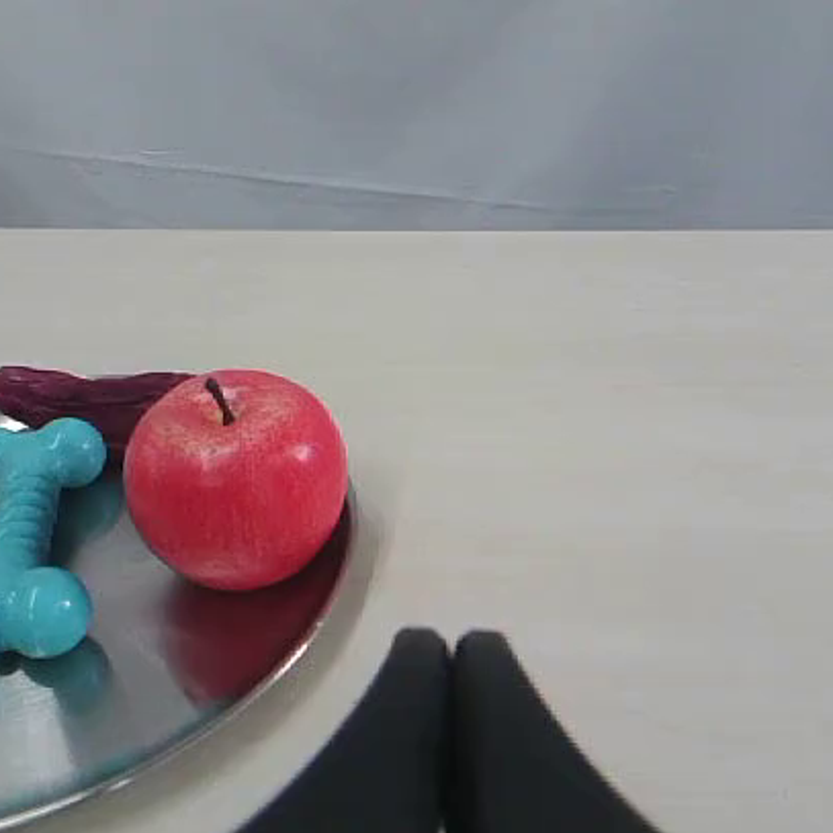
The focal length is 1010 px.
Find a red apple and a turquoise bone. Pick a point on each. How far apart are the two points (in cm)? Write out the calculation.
Red apple: pixel (236, 477), depth ~ 35.0 cm
Turquoise bone: pixel (11, 551), depth ~ 37.8 cm
Difference across the image ~ 9.3 cm
Depth difference = 37.8 - 35.0 = 2.8 cm
Distance = sqrt(difference across the image**2 + depth difference**2) = sqrt(9.3**2 + 2.8**2) = 9.7 cm
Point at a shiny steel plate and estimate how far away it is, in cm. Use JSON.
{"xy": [41, 746], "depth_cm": 33.1}
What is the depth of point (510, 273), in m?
0.621
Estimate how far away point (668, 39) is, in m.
0.866
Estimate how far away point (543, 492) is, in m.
0.438
